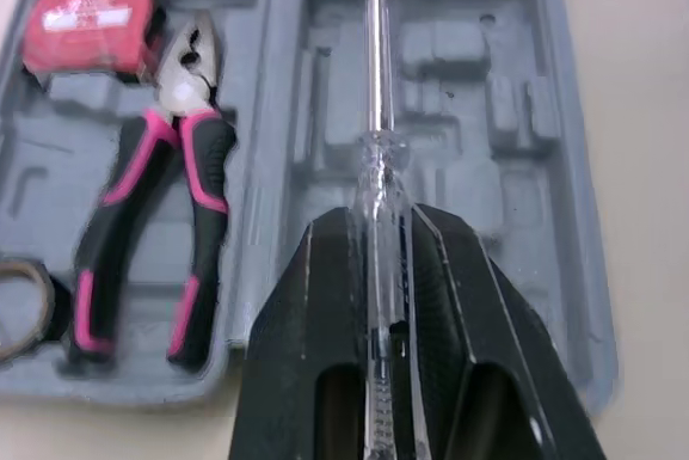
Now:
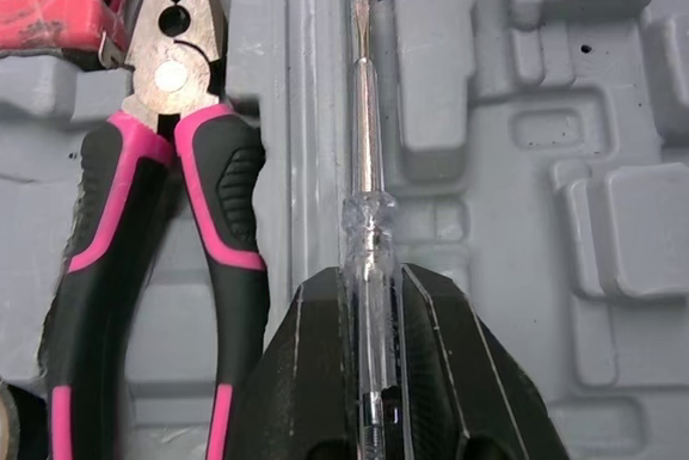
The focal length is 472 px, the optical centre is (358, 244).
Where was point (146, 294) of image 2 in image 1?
[148, 228]
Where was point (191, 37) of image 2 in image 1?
[199, 70]
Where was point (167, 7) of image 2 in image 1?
[187, 52]
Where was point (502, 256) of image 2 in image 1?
hidden
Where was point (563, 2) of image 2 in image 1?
[435, 66]
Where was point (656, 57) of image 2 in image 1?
[488, 101]
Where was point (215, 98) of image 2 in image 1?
[210, 107]
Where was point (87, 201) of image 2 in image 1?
[120, 164]
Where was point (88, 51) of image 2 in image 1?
[133, 74]
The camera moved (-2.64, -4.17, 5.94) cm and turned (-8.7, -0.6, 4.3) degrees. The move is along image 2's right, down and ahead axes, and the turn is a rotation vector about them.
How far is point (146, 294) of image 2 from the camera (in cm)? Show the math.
Match in image 1: (148, 228)
Lens distortion: small
Corrected for the turn = (148, 228) rotated by (8.7, 0.6, -4.3) degrees = (148, 172)
Parallax in y = 172 - 294 = -122 px
Pixels from centre = 172 - 244 = -72 px
Depth = (focal length * move down - pixels from centre * move ahead) / parallax = (472 * (-4.17) - (-72) * 5.94) / (-122) = (-1968.24 - (-427.68)) / (-122) = -1540.56 / (-122) = 12.6 cm
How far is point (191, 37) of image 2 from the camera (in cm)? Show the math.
Match in image 1: (199, 70)
Lens distortion: small
Corrected for the turn = (199, 70) rotated by (8.7, 0.6, -4.3) degrees = (177, -2)
Parallax in y = -2 - 37 = -39 px
Pixels from centre = -2 - 244 = -246 px
Depth = (focal length * move down - pixels from centre * move ahead) / parallax = (472 * (-4.17) - (-246) * 5.94) / (-39) = (-1968.24 - (-1461.24)) / (-39) = -507 / (-39) = 13.0 cm
